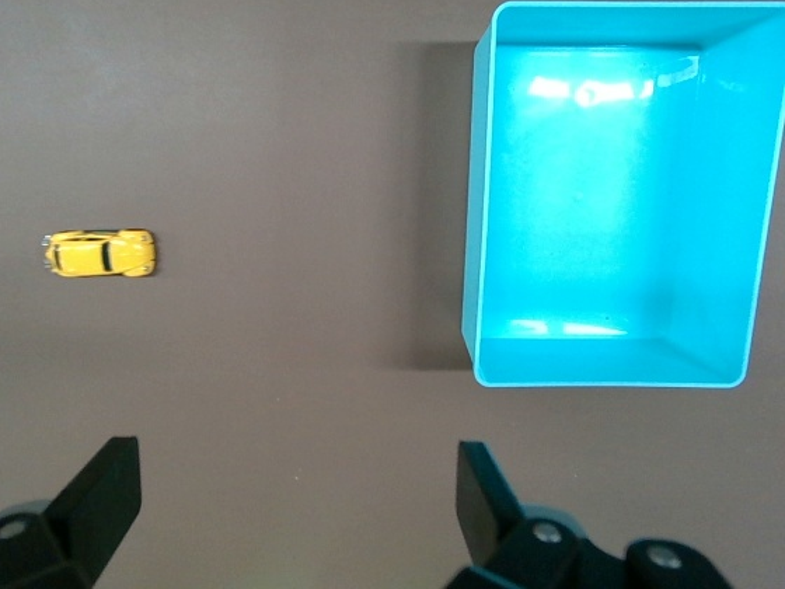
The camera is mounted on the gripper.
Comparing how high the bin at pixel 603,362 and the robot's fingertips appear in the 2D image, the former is higher.
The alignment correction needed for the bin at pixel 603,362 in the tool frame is 26.6 centimeters right and 8.4 centimeters down.
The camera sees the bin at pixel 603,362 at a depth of 51.6 centimeters.
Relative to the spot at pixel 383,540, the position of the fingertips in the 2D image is higher.
